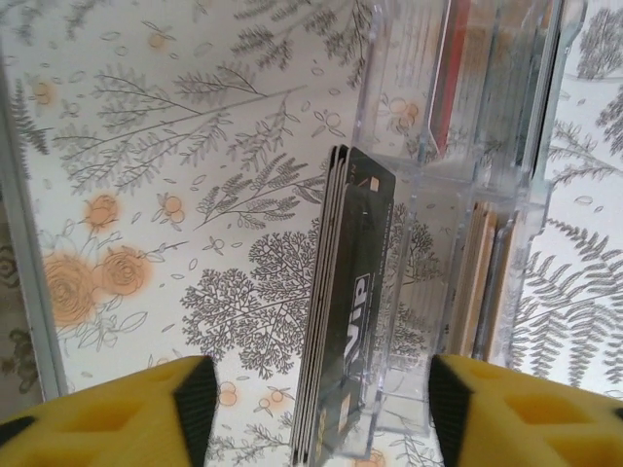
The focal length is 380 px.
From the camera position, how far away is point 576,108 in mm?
206

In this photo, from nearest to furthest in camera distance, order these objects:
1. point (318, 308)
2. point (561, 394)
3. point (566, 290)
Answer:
point (561, 394)
point (318, 308)
point (566, 290)

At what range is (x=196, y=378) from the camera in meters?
0.081

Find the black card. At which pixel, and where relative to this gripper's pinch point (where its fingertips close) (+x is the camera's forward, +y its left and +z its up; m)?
(347, 311), offset (0.020, -0.008, 0.011)

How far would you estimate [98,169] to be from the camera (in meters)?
0.230

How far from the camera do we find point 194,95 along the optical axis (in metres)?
0.223

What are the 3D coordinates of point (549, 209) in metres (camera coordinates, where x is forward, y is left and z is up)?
(0.209, -0.131, 0.014)

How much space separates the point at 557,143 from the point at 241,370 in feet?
0.729

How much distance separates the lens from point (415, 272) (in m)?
0.215

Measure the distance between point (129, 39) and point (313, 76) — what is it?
0.374 feet

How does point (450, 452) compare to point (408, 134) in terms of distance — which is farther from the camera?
point (408, 134)

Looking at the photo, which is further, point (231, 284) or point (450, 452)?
point (231, 284)

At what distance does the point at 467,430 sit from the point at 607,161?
0.667 ft

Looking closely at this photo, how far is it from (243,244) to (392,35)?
0.147 meters

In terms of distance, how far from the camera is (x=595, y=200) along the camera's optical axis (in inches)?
8.15

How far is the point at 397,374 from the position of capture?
0.720 ft

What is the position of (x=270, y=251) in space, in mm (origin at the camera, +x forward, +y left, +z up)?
(223, 26, -10)

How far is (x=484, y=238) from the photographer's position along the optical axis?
13.5cm
